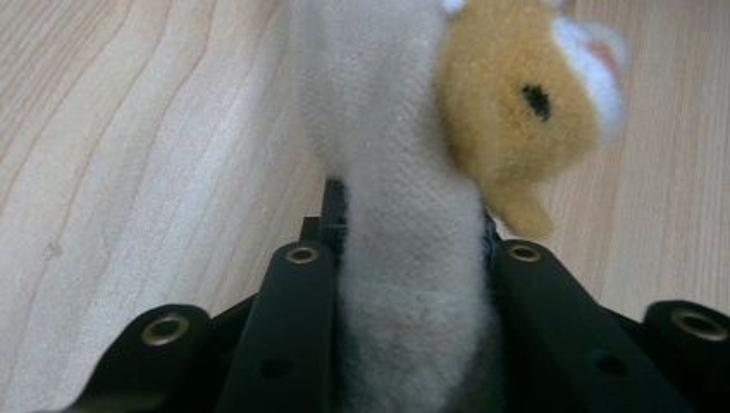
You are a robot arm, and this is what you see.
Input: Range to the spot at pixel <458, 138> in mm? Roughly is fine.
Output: ~70 mm
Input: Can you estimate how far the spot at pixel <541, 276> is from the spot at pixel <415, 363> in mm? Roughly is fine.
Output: ~30 mm
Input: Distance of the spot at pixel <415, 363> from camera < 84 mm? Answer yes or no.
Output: Yes
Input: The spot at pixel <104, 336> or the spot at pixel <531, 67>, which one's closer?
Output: The spot at pixel <531, 67>
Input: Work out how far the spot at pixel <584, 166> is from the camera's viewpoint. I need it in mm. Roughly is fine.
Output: ~128 mm
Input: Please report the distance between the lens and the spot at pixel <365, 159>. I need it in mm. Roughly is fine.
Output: ~76 mm
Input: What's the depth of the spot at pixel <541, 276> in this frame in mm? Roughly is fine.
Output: ~72 mm
